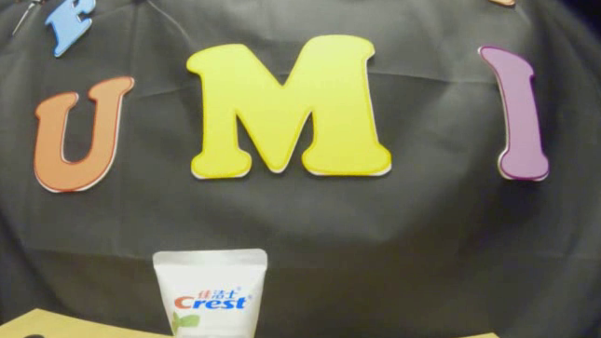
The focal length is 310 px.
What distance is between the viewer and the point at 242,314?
0.09 m

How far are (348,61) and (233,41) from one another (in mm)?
239

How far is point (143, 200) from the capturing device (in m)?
0.52

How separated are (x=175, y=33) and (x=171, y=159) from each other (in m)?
0.37

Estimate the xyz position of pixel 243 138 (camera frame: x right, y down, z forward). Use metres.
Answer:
(-0.102, -0.067, 0.547)

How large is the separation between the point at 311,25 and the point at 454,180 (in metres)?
0.44

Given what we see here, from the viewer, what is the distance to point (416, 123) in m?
0.52

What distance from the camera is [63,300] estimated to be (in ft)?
1.57

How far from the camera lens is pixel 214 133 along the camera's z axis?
1.799 feet

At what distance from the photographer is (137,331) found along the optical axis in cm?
47.2

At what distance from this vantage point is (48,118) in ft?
1.86

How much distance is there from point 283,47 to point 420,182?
39.1 cm

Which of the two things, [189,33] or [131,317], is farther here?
[189,33]

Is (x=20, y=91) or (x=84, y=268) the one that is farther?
(x=20, y=91)

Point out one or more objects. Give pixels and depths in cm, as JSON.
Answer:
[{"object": "upright white toothpaste tube", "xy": [211, 316], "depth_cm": 8.8}]

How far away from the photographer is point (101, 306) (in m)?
0.48

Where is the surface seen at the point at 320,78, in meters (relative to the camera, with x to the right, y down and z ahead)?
(0.046, -0.200, 0.552)
